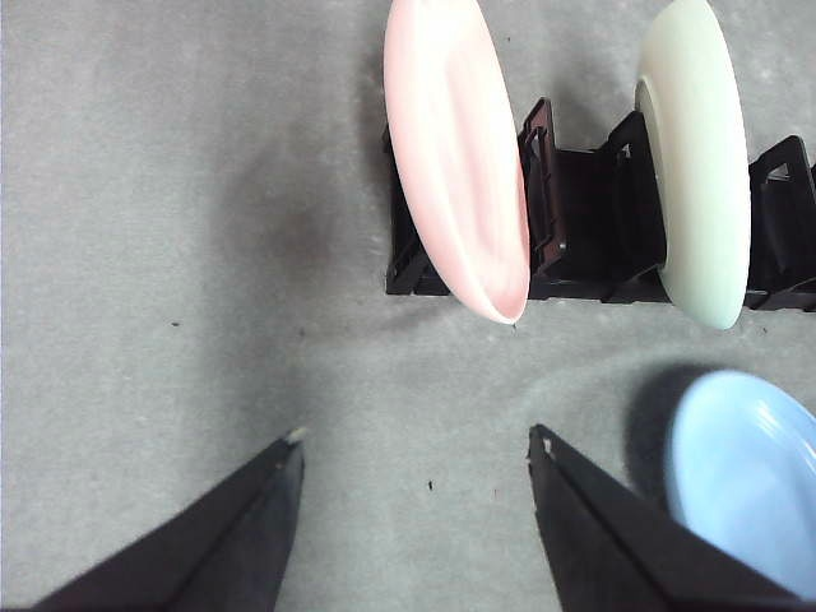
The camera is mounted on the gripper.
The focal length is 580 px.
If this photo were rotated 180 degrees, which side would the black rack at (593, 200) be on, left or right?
Left.
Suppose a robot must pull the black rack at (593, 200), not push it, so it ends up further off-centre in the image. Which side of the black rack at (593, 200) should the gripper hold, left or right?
Right.
